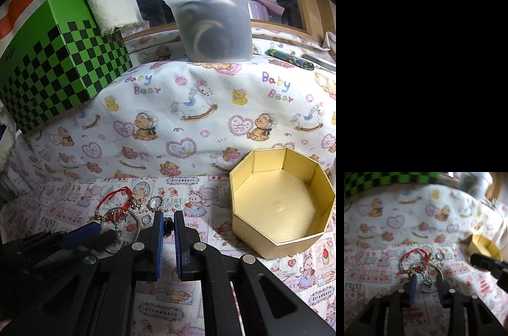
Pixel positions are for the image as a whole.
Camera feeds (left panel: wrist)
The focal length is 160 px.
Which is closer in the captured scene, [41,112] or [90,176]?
[41,112]

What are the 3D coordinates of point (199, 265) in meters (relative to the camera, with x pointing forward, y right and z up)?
(0.068, 0.016, -0.049)

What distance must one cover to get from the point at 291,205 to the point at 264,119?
0.104 meters

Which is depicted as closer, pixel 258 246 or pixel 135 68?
pixel 258 246

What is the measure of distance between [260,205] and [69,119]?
26.6 centimetres

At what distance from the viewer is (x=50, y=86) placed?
11.9cm

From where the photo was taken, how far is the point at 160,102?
0.151 m

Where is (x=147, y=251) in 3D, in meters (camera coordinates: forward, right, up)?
(0.076, -0.011, -0.044)

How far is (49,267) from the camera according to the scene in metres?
0.081

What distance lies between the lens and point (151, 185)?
0.742 feet

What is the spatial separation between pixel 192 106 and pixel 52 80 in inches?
5.97

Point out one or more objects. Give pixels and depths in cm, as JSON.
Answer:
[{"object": "small dark trinket", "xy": [168, 226], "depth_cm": 12.2}, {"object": "empty gold hexagonal box", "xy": [282, 206], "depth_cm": 14.6}, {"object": "green checkered box", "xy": [64, 69], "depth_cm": 10.6}]

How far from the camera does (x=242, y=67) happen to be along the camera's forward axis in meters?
0.110

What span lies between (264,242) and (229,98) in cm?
13.3

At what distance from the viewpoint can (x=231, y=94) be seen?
131 millimetres

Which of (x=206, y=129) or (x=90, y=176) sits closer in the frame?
(x=206, y=129)

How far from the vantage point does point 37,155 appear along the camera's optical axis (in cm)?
24.9

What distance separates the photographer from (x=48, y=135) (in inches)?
8.05
